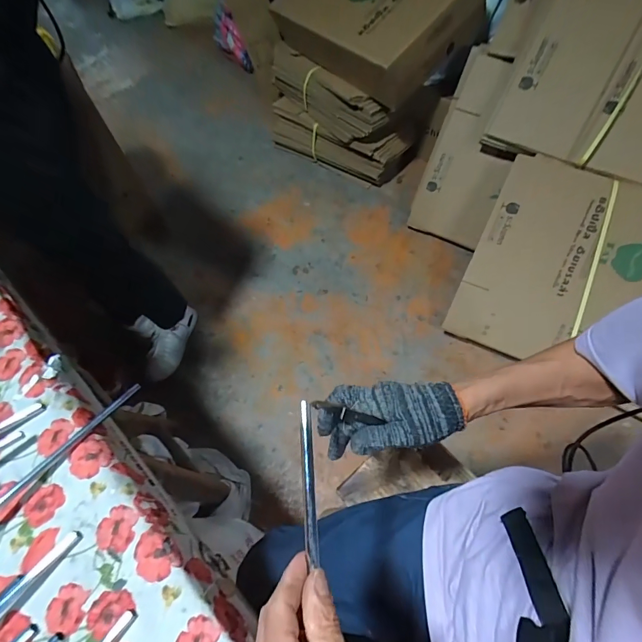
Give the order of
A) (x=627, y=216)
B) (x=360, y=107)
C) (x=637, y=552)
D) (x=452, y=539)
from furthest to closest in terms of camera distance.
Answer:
(x=360, y=107), (x=627, y=216), (x=452, y=539), (x=637, y=552)

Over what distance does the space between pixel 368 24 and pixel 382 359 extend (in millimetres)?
1140

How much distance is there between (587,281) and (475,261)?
1.094 feet

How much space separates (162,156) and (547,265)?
68.49 inches

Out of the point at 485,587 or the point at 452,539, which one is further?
the point at 452,539

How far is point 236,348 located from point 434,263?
836 mm

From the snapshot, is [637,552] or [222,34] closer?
[637,552]

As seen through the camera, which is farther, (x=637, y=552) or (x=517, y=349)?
(x=517, y=349)

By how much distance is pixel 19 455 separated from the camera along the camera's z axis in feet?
1.390

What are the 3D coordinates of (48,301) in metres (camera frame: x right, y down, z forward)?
(-0.832, -0.060, 1.153)

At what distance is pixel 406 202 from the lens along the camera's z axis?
5.400 ft

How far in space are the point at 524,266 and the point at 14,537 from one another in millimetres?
1336

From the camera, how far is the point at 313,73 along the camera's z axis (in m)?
1.499

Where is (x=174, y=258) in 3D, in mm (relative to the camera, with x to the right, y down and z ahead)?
(-551, -233, 1416)

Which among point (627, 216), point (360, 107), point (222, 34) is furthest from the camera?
point (222, 34)

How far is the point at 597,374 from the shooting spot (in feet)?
1.285

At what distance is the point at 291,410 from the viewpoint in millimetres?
1183

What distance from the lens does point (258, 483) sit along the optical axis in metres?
1.101

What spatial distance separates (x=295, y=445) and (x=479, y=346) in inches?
26.97

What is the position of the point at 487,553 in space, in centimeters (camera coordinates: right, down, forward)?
(17.6, 24.5, 39.7)

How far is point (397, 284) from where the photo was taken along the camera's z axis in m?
1.440

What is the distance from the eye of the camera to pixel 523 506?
407mm

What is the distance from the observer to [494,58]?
133.3 cm
